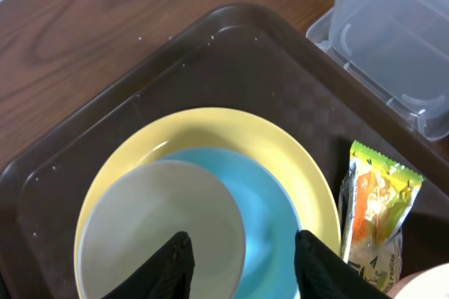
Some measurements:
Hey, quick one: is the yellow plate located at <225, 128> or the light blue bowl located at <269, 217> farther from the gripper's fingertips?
the yellow plate

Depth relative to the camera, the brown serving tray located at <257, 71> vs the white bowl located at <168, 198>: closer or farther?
farther

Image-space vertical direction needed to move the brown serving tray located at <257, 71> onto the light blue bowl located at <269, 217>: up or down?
down

